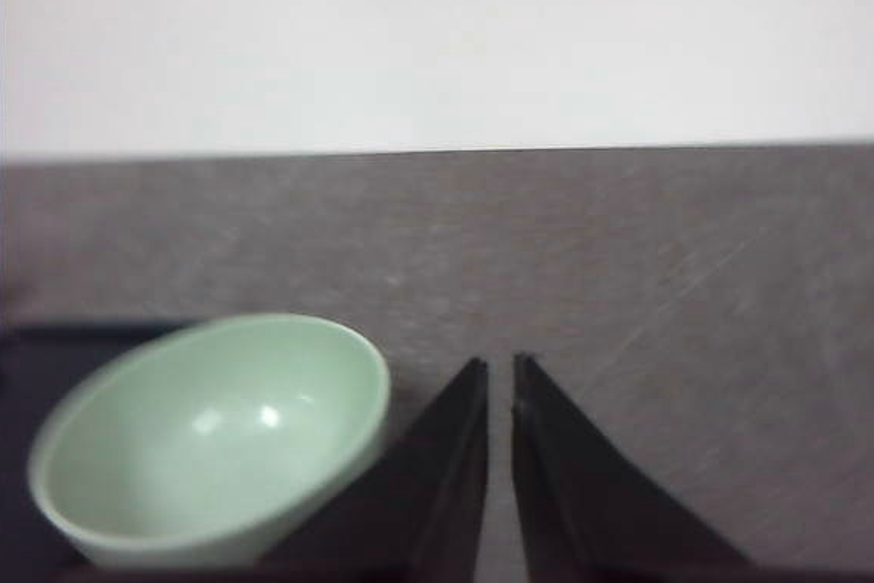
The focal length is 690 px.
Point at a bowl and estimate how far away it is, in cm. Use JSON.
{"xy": [198, 445], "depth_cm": 34.2}
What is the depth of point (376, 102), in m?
0.730
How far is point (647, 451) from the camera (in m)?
0.330
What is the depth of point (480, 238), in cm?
54.4
